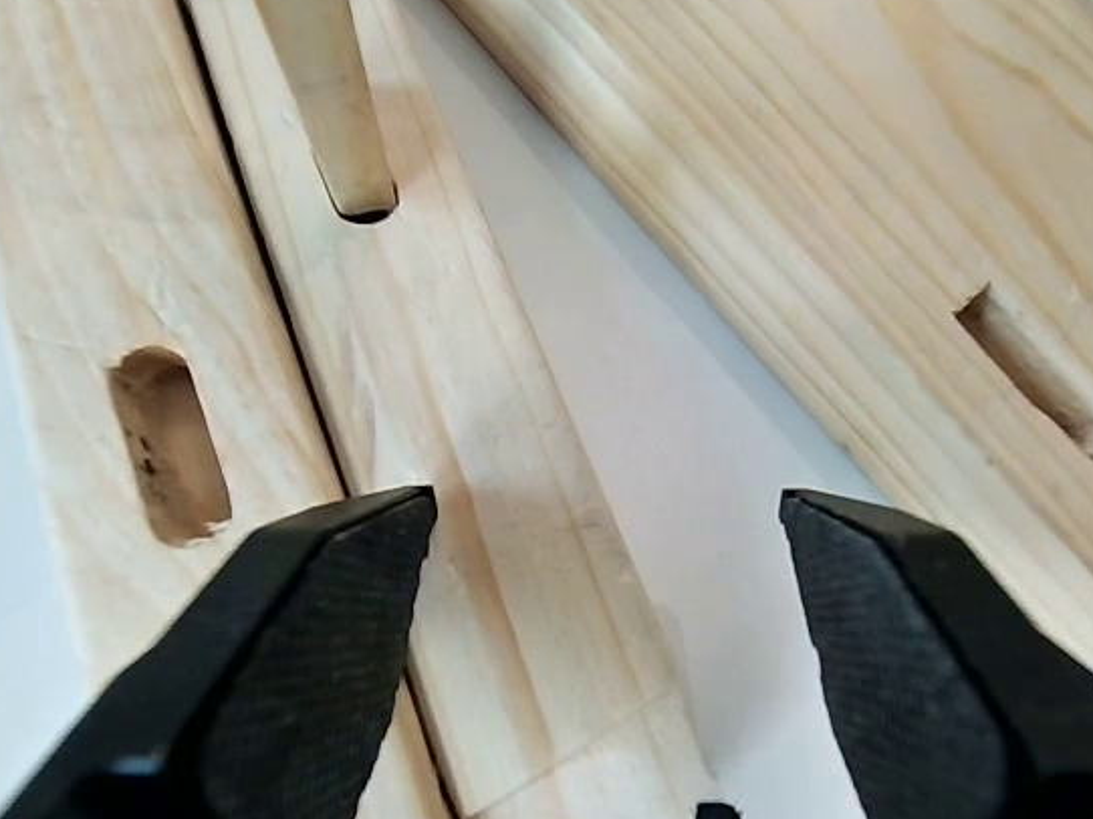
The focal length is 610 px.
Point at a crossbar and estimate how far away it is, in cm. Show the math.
Position in the image: (325, 79)
Endpoints: (288, 85), (361, 60)
Size in the image = sqrt((361 - 288)^2 + (85 - 60)^2) = 77 px
Actual size ≈ 1.1 cm
Distance = focal length * actual size / size in the image = 610 * 1.1 / 77 = 8.7 cm
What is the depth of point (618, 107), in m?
0.129
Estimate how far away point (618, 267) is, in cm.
14.3
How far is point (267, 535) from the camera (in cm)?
7.0
